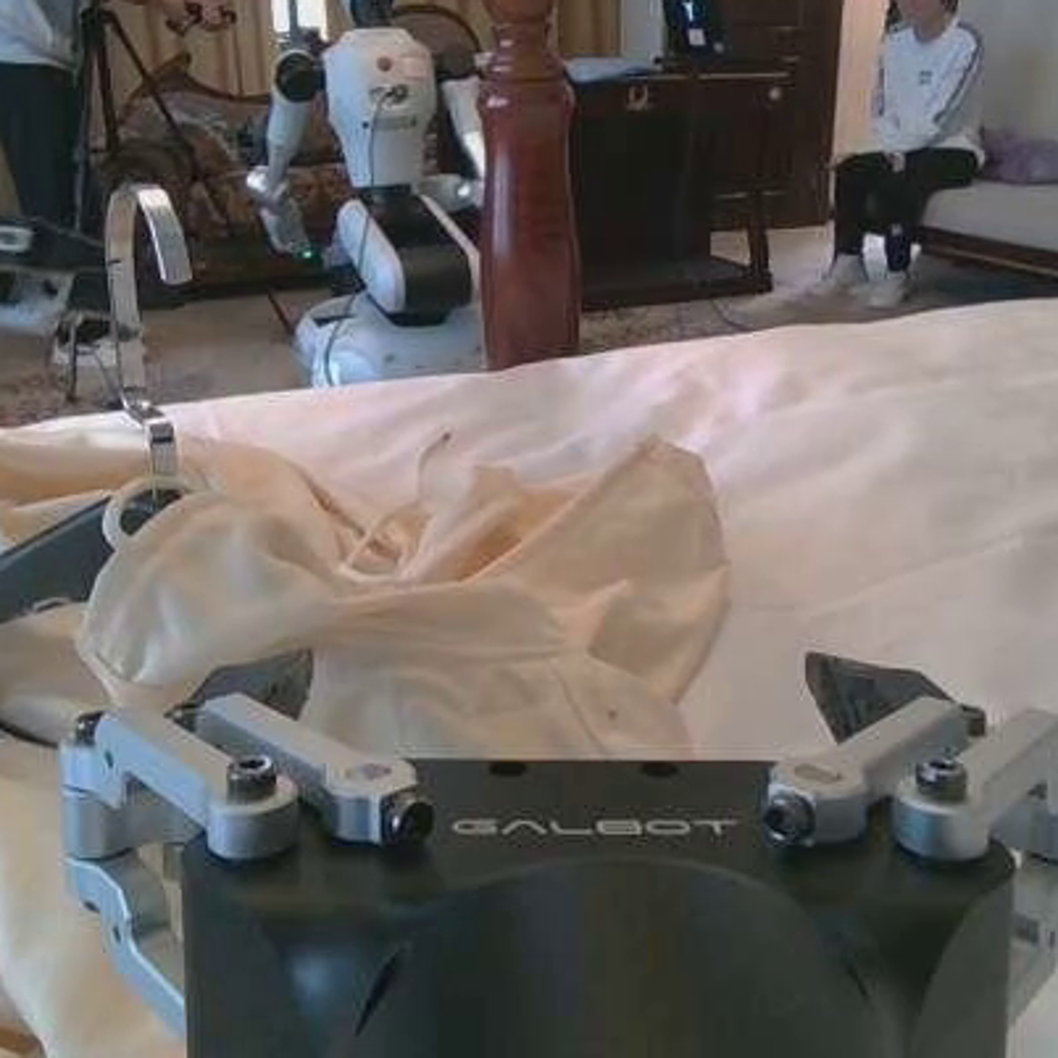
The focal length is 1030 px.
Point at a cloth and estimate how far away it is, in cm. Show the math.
Pixel: (927, 96)
Opposite edges: (875, 90), (980, 90)
Apparent size = 980 - 875 = 105 px
True size ~ 36.5 cm
Depth = focal length * true size / apparent size = 1030 * 36.5 / 105 = 358.0 cm
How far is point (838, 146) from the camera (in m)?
5.113
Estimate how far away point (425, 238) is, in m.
2.665
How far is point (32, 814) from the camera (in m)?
0.299
